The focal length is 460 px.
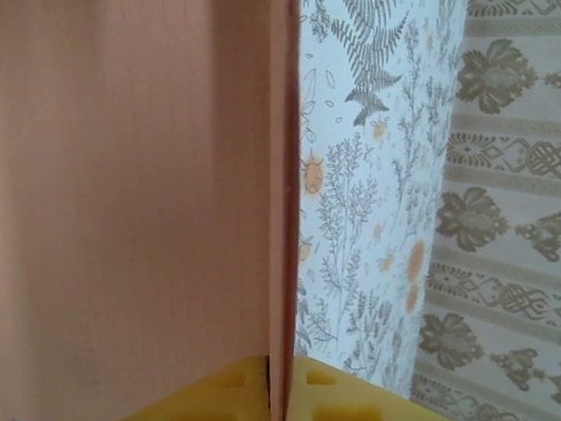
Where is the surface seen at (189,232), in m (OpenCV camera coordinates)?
(-0.025, 0.006, 0.125)

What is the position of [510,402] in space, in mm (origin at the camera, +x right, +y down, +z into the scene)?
(241, 202, 481)

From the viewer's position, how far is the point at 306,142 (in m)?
0.251

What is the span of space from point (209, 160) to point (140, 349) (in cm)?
6.5

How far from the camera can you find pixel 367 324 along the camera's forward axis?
1.226 ft

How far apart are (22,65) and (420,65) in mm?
296

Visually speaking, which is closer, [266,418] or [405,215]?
[266,418]

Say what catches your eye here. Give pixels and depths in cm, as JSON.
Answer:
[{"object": "upright panel", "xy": [104, 160], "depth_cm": 12.7}]

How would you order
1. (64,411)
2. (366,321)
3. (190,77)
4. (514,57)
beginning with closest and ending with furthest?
(190,77), (64,411), (366,321), (514,57)

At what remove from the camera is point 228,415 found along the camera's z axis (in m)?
0.069

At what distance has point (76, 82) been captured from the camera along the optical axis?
4.90 inches

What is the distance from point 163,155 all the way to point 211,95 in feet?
0.070

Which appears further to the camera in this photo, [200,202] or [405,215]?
[405,215]

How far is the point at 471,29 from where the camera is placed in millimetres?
440

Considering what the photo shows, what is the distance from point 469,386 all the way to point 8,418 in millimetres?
477

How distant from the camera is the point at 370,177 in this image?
0.323 metres

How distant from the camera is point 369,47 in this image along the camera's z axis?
0.931ft

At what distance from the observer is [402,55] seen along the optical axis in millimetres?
323
